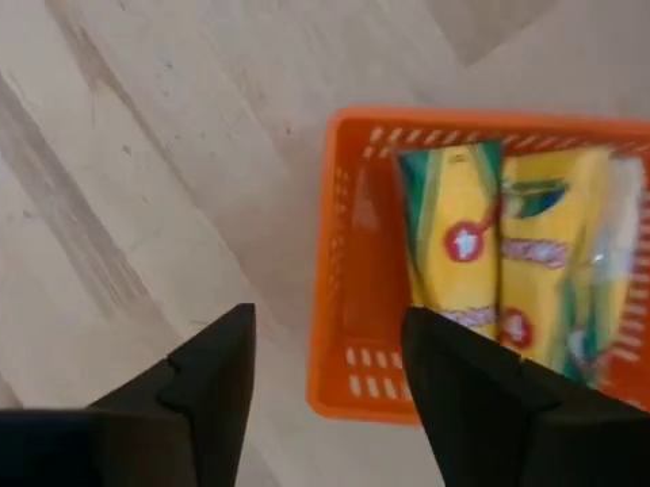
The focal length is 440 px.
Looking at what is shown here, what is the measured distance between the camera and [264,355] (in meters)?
0.221

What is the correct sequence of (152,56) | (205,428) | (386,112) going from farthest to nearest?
(152,56) > (386,112) > (205,428)

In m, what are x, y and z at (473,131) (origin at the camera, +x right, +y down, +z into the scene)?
(0.051, -0.039, 0.156)

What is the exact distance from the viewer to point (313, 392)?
15.6 centimetres

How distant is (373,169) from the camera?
0.685 feet

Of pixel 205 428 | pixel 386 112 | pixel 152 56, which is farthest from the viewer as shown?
pixel 152 56

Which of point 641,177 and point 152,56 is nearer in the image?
point 641,177

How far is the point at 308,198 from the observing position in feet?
0.698

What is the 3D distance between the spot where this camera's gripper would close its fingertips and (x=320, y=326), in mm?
45

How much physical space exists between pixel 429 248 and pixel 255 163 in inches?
3.73

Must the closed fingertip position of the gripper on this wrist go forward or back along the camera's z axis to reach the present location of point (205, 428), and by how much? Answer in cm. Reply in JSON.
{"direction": "back", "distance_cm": 4.9}

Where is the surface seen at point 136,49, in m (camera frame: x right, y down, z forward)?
(-0.091, -0.094, 0.203)

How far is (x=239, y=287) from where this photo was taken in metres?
0.217

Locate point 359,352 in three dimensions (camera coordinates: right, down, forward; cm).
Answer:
(1.6, 5.1, 20.6)

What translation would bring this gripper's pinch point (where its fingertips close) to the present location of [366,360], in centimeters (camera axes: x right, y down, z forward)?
(1.8, 3.4, 9.0)

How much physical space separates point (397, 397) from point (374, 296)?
0.054m

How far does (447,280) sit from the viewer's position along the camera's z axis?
166 mm

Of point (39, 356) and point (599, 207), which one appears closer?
point (599, 207)

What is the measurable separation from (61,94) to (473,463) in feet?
0.756

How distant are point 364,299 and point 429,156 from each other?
0.084m

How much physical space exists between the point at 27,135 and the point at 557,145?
0.773 ft

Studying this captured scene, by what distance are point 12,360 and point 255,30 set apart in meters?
0.212

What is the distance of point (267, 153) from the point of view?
0.210 meters

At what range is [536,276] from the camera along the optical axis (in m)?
0.158

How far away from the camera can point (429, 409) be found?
0.288 feet

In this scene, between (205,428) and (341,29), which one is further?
(341,29)

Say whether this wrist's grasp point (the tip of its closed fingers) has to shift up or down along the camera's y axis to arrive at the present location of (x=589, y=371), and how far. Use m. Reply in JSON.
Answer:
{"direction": "down", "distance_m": 0.025}
